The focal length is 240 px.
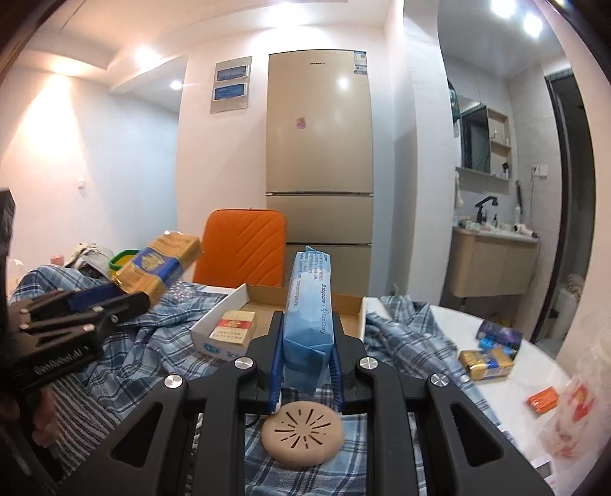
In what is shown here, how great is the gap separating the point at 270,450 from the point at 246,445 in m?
0.029

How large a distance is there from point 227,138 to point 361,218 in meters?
1.164

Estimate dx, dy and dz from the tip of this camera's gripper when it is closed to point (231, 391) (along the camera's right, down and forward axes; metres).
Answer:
(-0.023, 0.004, -0.070)

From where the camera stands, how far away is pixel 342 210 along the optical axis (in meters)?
1.075

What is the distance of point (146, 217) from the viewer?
8.634 feet

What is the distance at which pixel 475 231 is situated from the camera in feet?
3.454

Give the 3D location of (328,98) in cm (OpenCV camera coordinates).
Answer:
(11.3, -76.5, 93.6)

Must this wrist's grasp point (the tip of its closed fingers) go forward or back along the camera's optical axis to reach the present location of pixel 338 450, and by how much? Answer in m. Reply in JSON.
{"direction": "forward", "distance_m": 0.030}

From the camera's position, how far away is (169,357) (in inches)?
11.19

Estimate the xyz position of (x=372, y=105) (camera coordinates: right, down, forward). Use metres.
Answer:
(0.477, -1.081, 1.365)

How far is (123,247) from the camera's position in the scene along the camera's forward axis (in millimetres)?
2308

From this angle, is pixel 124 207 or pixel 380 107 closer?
pixel 380 107

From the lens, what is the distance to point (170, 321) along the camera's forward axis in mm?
359

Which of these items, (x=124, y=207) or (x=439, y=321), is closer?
(x=439, y=321)

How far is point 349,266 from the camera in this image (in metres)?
1.141

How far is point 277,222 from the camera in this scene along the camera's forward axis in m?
0.704

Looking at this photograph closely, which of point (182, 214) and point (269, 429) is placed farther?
point (182, 214)

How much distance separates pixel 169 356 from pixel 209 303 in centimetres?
18.0

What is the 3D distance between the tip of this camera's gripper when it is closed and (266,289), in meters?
0.332

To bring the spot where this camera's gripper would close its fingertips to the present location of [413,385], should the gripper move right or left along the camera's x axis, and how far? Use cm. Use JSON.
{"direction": "right", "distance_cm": 3.4}

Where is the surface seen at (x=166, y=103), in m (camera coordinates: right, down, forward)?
(-1.970, -2.181, 2.362)

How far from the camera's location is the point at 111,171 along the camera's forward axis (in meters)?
1.924

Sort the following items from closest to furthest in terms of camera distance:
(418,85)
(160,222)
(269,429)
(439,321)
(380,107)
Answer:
(269,429), (439,321), (418,85), (380,107), (160,222)

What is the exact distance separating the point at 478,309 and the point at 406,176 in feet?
4.445

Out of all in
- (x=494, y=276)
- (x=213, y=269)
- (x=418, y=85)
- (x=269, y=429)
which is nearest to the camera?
(x=269, y=429)

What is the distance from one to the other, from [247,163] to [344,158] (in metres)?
0.819

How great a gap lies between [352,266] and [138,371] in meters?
1.021
